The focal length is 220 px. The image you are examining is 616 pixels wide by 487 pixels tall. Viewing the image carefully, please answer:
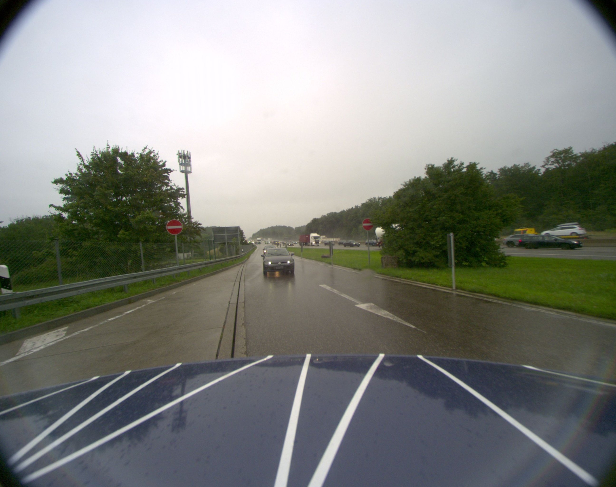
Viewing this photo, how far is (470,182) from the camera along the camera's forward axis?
9412 mm

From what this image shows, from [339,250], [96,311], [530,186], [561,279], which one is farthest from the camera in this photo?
[530,186]

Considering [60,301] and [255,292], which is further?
[255,292]

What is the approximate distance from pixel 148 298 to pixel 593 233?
52121 millimetres

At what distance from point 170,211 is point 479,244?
762 inches

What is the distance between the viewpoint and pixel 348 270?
13.1m

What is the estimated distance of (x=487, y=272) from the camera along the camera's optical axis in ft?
30.9

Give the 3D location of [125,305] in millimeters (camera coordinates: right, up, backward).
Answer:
(-5391, -1746, -6335)

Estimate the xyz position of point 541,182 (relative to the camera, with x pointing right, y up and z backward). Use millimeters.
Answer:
(81163, 22221, -75535)

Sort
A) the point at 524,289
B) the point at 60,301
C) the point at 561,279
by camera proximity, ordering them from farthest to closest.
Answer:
the point at 561,279 > the point at 524,289 > the point at 60,301

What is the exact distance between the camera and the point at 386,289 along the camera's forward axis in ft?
24.3

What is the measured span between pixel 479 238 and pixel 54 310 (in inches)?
581

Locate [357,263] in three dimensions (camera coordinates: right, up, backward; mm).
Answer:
(3463, -1279, -15535)

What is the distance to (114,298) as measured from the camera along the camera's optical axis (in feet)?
23.1

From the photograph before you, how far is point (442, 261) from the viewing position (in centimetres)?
1027

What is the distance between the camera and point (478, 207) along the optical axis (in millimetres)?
11507

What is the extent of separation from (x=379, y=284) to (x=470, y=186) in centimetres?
610

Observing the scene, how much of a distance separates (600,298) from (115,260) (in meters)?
23.3

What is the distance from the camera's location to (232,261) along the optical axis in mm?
20302

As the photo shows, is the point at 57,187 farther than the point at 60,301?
Yes

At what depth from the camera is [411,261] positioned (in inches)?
427

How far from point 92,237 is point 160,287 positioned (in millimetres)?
8843

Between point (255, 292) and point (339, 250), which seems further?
point (339, 250)
